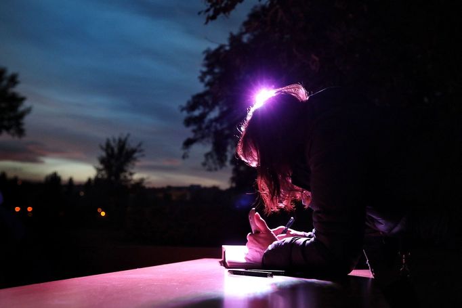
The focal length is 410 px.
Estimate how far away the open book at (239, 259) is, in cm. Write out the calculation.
Opposite edges: (221, 263), (260, 263)
Physical size ≈ 14.6 cm
Size in pixels = 260 - 221 = 39 px
Distance = focal length · physical size / size in pixels = 410 · 14.6 / 39 = 153.5 cm
